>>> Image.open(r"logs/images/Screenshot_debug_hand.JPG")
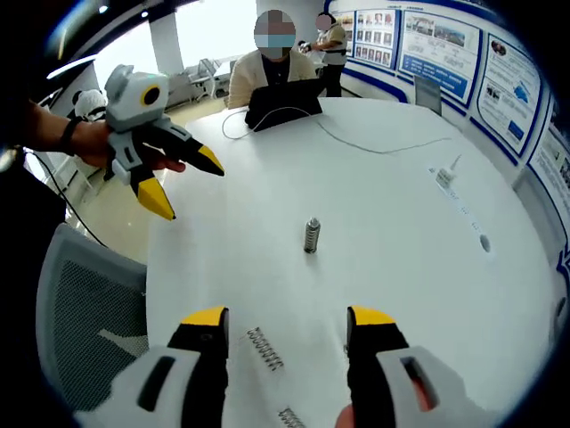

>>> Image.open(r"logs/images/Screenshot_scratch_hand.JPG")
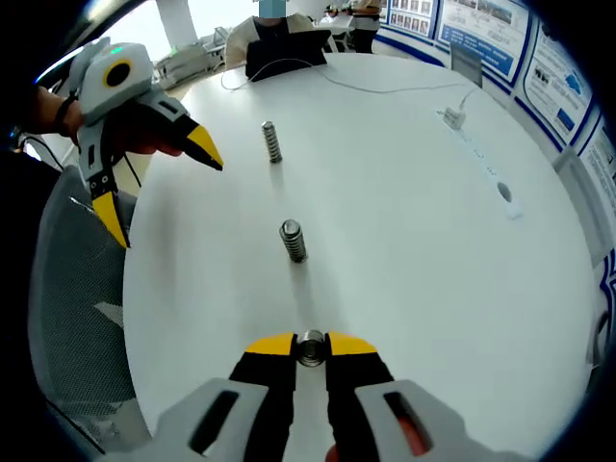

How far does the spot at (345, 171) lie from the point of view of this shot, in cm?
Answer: ~22.8 cm.
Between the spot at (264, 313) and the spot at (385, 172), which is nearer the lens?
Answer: The spot at (264, 313).
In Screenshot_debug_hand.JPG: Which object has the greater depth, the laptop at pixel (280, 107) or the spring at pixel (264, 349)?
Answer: The laptop.
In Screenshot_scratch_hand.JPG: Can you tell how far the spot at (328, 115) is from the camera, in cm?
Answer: ~28.2 cm.
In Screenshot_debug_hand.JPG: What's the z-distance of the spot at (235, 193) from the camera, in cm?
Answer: ~29.8 cm.
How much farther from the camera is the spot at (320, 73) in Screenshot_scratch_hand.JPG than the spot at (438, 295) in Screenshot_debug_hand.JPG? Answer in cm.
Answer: 20.0 cm.
